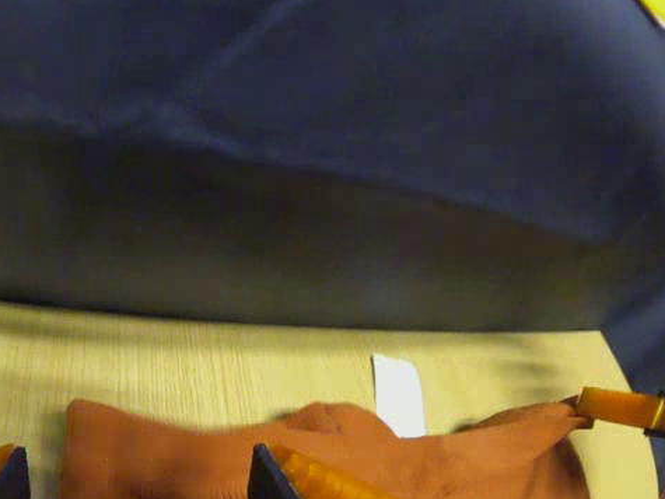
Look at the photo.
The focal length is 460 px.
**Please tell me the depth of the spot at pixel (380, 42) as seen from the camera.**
about 0.151 m

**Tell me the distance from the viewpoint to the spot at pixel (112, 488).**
about 0.177 m

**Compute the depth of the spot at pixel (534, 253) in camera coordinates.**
about 0.310 m

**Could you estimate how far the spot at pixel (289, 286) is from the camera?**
about 0.267 m

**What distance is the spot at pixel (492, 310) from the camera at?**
about 0.379 m

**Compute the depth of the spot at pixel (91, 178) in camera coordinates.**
about 0.160 m

